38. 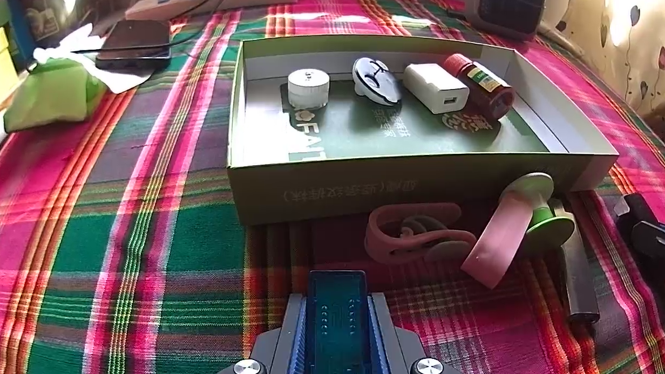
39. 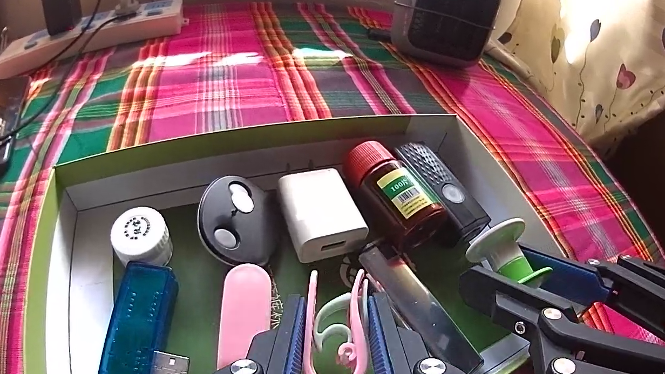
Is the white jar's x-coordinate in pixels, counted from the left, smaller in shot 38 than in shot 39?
No.
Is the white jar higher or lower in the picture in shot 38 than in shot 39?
Higher.
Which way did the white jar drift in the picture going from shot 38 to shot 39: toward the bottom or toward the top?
Toward the bottom.
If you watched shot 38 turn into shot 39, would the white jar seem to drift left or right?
Left.
